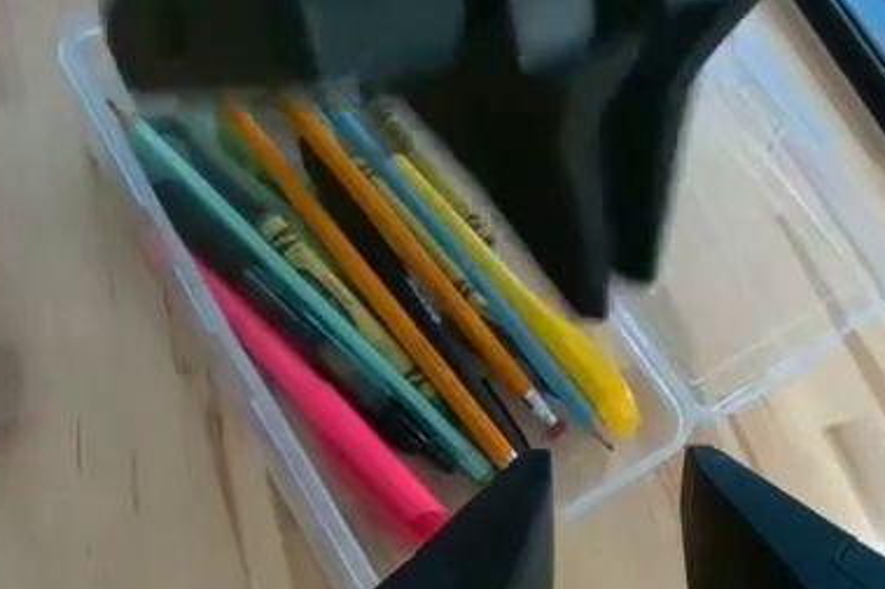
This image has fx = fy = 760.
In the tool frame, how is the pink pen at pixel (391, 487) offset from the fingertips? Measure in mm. 53 left, 57 down and 92 forward
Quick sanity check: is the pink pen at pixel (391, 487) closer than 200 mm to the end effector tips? Yes.
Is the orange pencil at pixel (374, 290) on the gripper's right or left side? left
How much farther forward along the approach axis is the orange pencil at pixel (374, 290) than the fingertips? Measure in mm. 139
